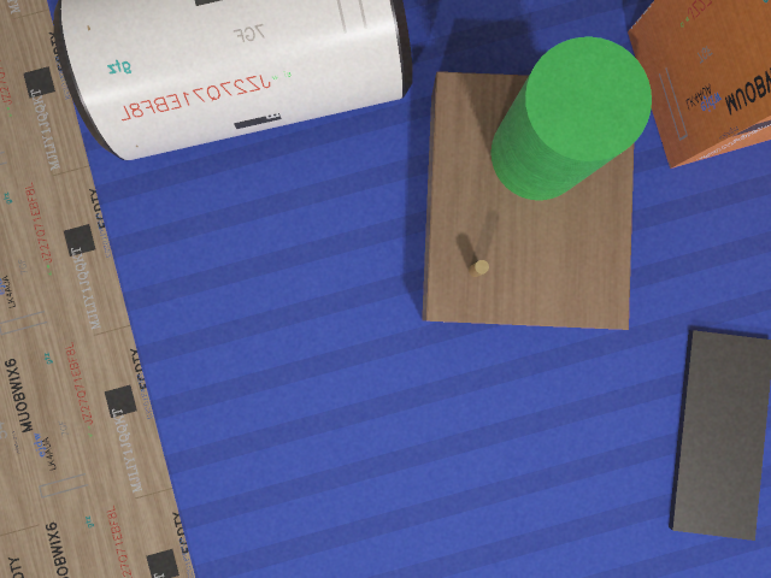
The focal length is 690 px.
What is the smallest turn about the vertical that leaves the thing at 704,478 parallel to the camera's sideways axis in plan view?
about 83 degrees
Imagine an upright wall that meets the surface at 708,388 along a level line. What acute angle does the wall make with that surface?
about 90 degrees
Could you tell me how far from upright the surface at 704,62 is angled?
about 0 degrees
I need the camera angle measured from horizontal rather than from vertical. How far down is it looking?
about 87 degrees
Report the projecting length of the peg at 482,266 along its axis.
about 19 mm
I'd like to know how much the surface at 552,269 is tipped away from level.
about 0 degrees
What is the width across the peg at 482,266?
about 5 mm
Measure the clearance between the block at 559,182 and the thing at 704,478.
about 36 mm
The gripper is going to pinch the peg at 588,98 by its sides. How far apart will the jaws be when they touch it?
about 37 mm
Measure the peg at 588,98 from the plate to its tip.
about 67 mm
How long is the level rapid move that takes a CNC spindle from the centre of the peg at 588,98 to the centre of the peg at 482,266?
about 53 mm
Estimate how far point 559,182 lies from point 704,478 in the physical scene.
about 150 mm
